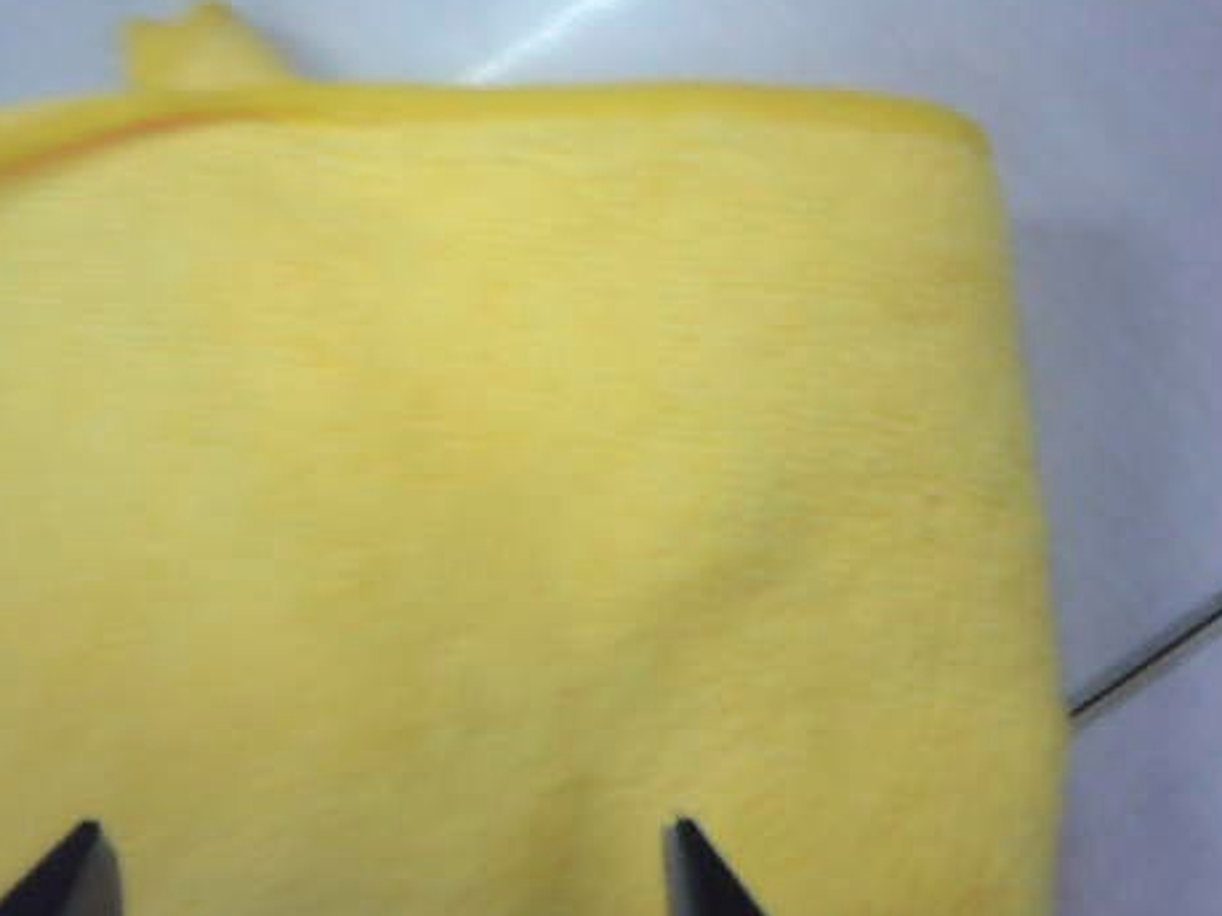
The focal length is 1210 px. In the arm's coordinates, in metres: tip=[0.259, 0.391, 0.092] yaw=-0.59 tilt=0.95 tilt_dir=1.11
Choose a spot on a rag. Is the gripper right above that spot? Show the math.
Rag: pixel (461, 555)
Going straight down, the gripper lands at: (512, 845)
Error right in the picture ~ -0.007 m
Error up in the picture ~ 0.036 m
Picture right, in the arm's axes = (cos(yaw), sin(yaw)) = (cos(-0.59), sin(-0.59)) = (0.831, -0.556)
Picture up, in the arm's axes = (-sin(yaw), cos(yaw)) = (0.556, 0.831)
Move = error right * picture right + error up * picture up = -0.007 * (0.831, -0.556) + 0.036 * (0.556, 0.831) = (0.014, 0.034) m
Target = tip + move = (0.259, 0.391) + (0.014, 0.034) = (0.273, 0.425) m
Distance to move = sqrt(0.014**2 + 0.034**2) = 0.037 m
Lined up (within 0.02 m)? 0.037 >= 0.02, so no
